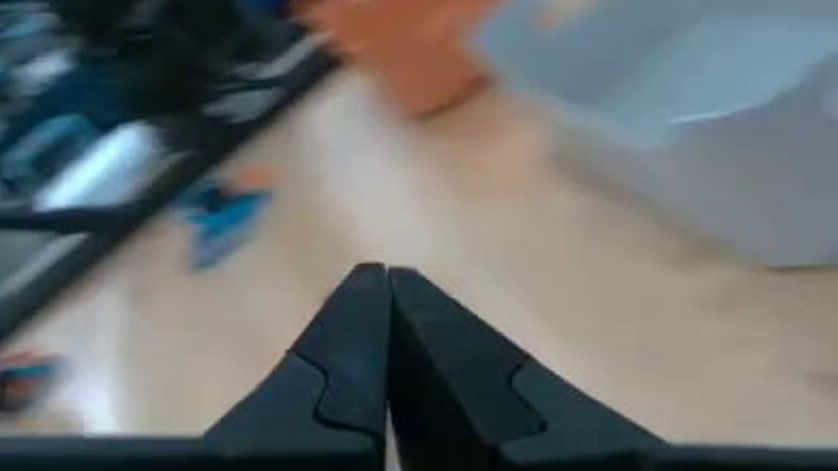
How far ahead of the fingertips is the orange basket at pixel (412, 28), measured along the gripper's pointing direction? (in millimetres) Roughly 381 millimeters.
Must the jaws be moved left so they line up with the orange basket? No.
